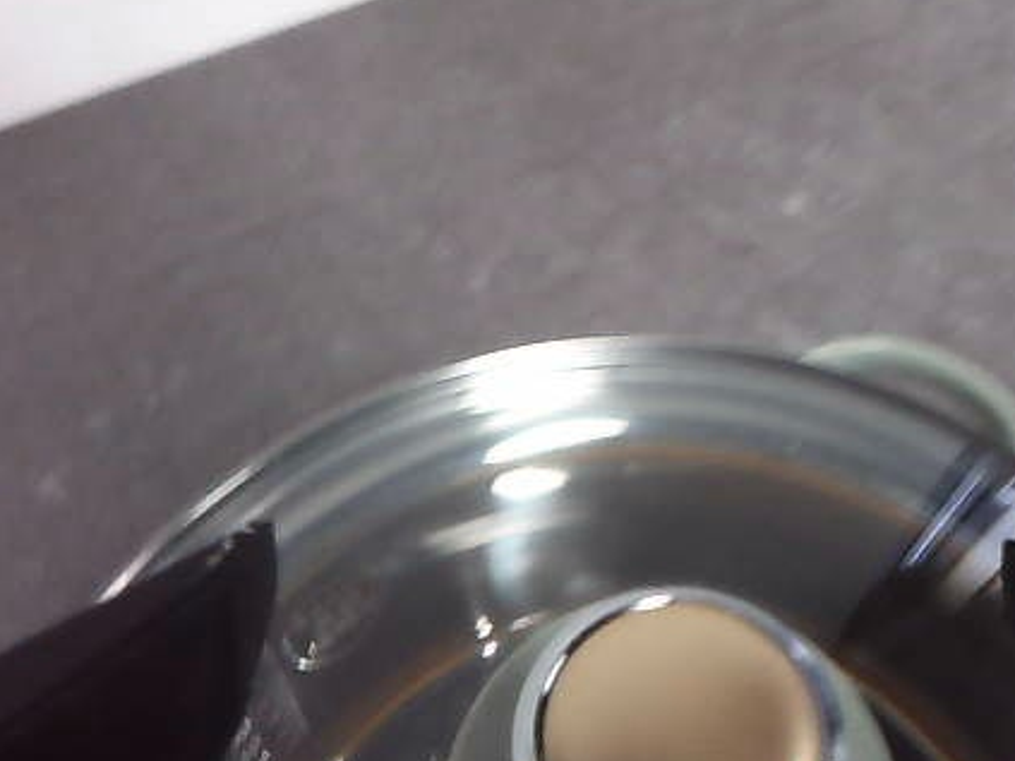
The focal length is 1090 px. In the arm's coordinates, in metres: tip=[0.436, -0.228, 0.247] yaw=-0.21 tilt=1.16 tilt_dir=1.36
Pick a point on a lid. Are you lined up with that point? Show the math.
Lid: pixel (524, 486)
Going straight down, the gripper lands at: (646, 702)
Gap right in the picture ≈ -0.029 m
Gap up in the picture ≈ 0.087 m
Picture right, in the arm's axes = (cos(yaw), sin(yaw)) = (cos(-0.21), sin(-0.21)) = (0.978, -0.208)
Picture up, in the arm's axes = (-sin(yaw), cos(yaw)) = (0.208, 0.978)
Move = gap right * picture right + gap up * picture up = -0.029 * (0.978, -0.208) + 0.087 * (0.208, 0.978) = (-0.010, 0.091) m
Target = tip + move = (0.436, -0.228) + (-0.010, 0.091) = (0.426, -0.137) m
Distance to move = sqrt((-0.010)^2 + 0.091^2) = 0.092 m
Lined up (within 0.02 m)? 0.092 >= 0.02, so no
